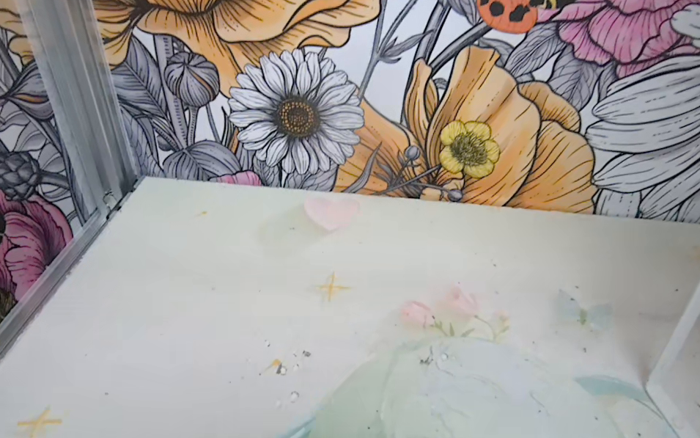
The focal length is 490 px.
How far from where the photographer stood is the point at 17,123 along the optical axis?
1.362ft

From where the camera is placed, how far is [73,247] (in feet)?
1.559

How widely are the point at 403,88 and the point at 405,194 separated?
0.105m

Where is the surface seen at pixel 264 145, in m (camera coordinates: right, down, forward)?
(-0.083, -0.068, 0.499)

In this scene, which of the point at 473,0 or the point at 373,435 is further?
the point at 473,0

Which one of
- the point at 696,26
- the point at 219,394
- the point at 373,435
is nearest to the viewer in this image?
the point at 373,435

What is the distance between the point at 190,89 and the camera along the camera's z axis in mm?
476

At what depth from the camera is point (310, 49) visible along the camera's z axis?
440 millimetres

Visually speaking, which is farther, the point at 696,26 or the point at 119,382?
the point at 696,26

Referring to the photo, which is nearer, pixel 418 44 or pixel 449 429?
pixel 449 429

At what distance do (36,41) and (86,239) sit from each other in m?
0.160

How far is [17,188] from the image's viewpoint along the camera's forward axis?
0.422 metres

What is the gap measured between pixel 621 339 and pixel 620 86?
0.209 m

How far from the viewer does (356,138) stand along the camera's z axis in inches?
18.98

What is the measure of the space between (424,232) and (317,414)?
0.189m

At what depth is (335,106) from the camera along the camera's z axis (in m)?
0.467

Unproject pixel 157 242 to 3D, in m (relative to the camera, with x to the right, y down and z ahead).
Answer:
(-0.157, 0.018, 0.422)

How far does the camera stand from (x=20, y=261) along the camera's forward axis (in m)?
0.430

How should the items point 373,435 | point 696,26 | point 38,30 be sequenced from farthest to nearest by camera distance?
1. point 38,30
2. point 696,26
3. point 373,435

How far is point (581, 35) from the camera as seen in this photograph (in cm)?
40.2

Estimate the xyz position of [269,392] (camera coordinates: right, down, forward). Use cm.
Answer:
(-4.9, 10.2, 31.3)

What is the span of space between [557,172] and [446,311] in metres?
0.200

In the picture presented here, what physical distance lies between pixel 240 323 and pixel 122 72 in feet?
0.866
